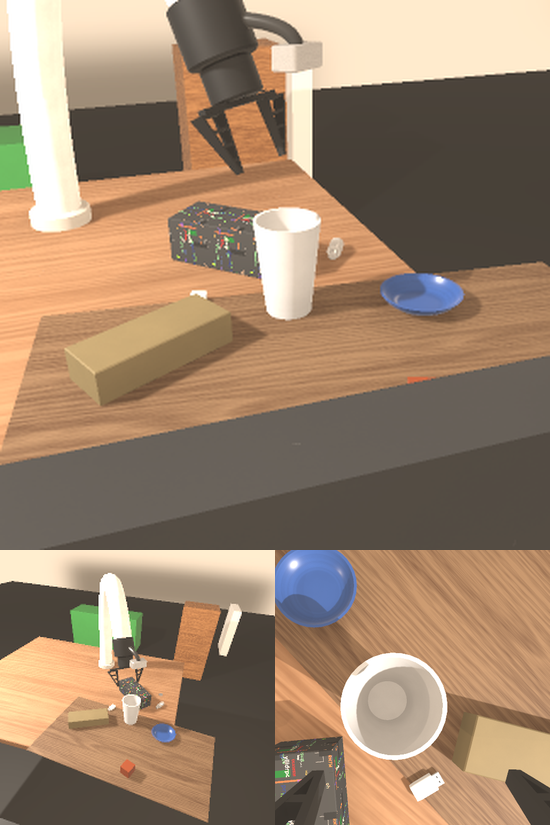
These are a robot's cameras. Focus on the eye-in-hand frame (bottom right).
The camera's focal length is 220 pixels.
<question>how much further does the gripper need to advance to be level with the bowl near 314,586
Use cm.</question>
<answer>It's 20.6 cm.</answer>
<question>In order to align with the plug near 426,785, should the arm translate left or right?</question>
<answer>Right, that's it.</answer>
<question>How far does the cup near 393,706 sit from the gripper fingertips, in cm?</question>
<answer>Something like 16.1 cm.</answer>
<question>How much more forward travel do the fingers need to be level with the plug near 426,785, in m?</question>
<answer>About 0.116 m, forward only.</answer>
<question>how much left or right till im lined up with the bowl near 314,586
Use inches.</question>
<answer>It comes to 3.5 in left.</answer>
